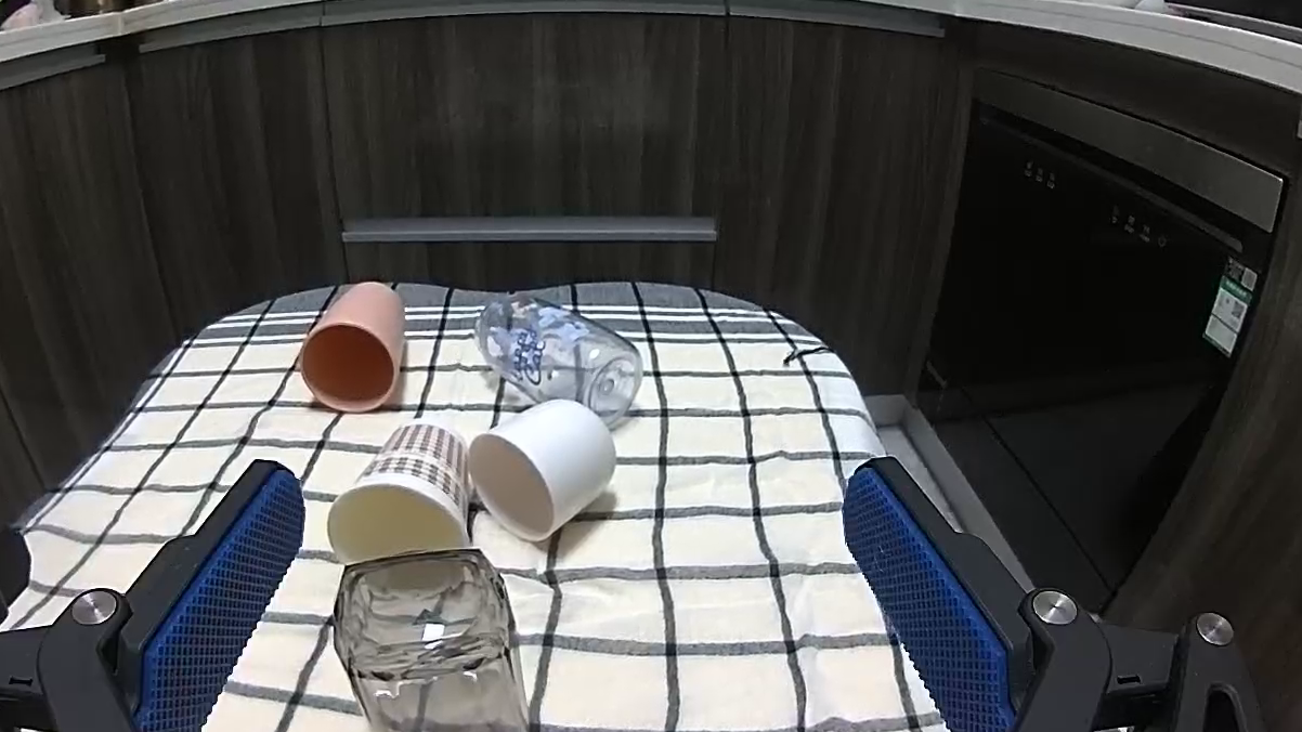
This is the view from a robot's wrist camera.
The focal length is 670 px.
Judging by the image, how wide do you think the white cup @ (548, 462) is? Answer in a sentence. To fit around the white cup @ (548, 462), the fingers should spread 8.5 centimeters.
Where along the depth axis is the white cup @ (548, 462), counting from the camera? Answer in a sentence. From the lens, the white cup @ (548, 462) is about 34.0 centimeters away.
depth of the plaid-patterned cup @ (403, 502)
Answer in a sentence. The plaid-patterned cup @ (403, 502) sits 30.2 centimeters from the camera.
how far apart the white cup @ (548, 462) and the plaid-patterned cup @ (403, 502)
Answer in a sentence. The white cup @ (548, 462) and the plaid-patterned cup @ (403, 502) sit about 8.0 centimeters from each other.
